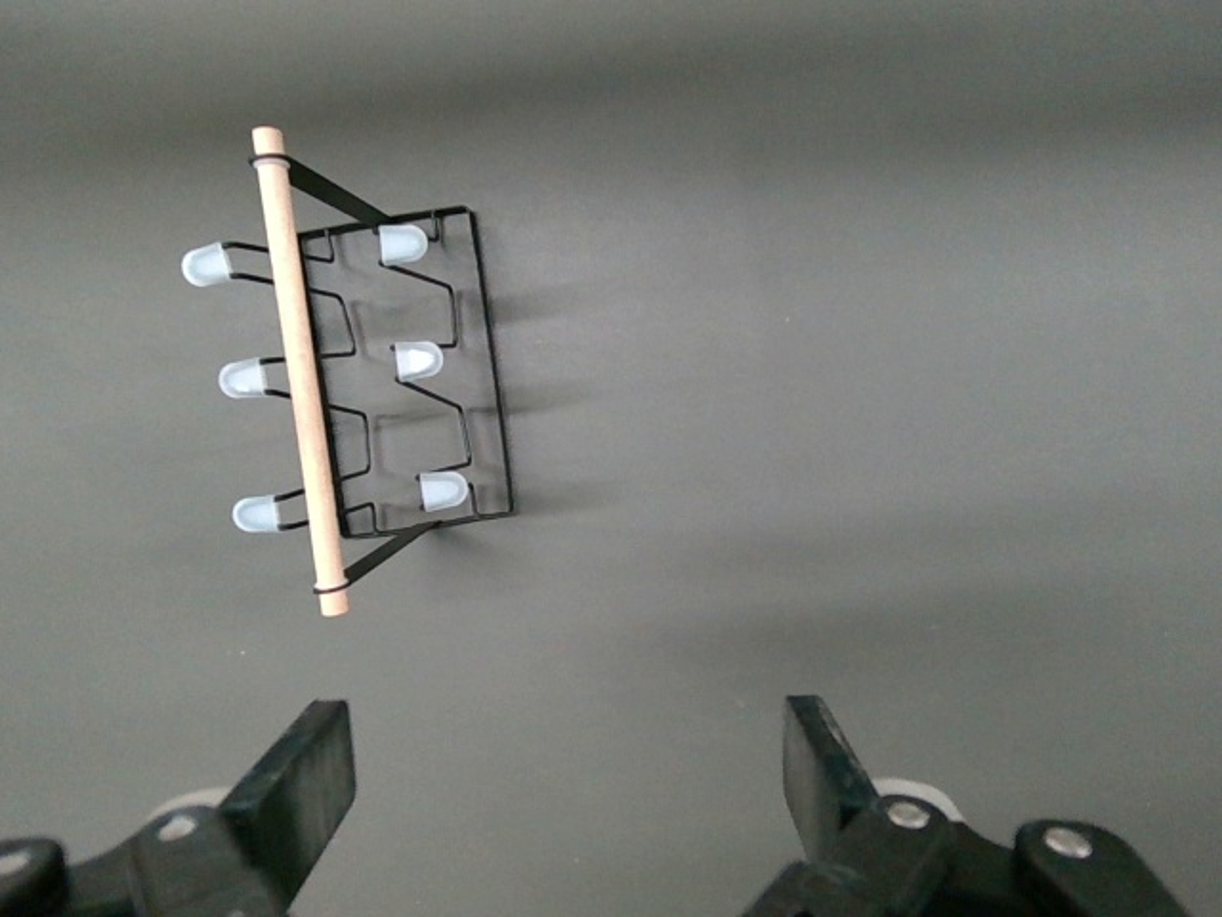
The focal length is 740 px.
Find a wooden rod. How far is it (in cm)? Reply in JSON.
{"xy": [270, 142], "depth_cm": 36.5}
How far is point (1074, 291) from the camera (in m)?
0.527
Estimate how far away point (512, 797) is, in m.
0.574
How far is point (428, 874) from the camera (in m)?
0.581
